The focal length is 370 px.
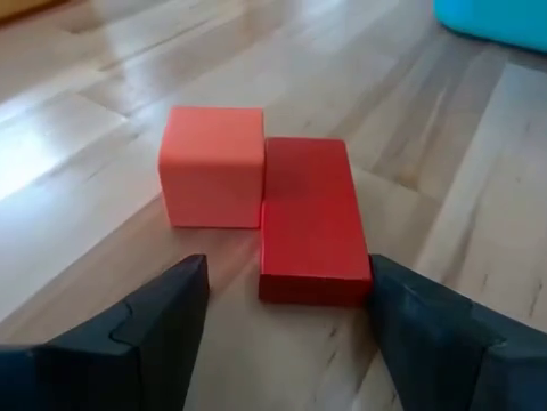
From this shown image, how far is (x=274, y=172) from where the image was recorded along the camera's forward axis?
119mm

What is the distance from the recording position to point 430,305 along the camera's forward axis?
7.6cm

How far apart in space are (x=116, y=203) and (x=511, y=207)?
0.136 meters

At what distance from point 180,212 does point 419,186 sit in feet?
0.279

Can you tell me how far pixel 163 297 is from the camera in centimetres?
7.4

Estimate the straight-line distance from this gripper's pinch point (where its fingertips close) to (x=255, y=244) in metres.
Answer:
0.013

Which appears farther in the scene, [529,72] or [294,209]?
[529,72]

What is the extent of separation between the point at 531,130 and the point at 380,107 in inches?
2.56

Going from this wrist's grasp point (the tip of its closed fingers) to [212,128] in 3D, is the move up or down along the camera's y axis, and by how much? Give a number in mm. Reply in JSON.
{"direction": "up", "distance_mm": 42}

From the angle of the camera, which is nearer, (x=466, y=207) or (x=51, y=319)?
(x=51, y=319)

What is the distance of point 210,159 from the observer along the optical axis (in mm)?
99

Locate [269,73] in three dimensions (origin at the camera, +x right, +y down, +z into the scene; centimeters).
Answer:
(-0.2, -6.6, 18.5)

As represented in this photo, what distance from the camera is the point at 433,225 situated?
0.124 meters

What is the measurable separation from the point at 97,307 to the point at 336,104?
128 millimetres

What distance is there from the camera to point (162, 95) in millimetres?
167

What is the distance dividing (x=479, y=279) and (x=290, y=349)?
6.1 centimetres

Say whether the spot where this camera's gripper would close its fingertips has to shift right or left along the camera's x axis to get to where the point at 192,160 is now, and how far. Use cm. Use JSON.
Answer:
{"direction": "left", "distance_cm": 2.7}

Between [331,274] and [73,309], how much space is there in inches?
2.70

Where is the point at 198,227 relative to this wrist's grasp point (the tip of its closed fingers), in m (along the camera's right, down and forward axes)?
(-0.028, -0.013, 0.007)

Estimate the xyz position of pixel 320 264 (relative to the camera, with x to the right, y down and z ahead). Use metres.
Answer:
(0.012, 0.015, 0.096)

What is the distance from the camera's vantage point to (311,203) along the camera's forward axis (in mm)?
112

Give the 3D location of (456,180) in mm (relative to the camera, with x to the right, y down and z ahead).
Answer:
(67, -9, 139)

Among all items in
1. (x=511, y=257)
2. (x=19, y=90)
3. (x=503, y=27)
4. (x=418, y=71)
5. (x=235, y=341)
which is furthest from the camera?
(x=503, y=27)

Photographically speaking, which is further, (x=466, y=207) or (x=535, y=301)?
(x=466, y=207)

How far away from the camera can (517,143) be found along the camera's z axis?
15.7 cm

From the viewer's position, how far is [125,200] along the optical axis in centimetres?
12.3

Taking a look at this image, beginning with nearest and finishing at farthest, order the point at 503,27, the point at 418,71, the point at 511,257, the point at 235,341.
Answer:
the point at 235,341 < the point at 511,257 < the point at 418,71 < the point at 503,27
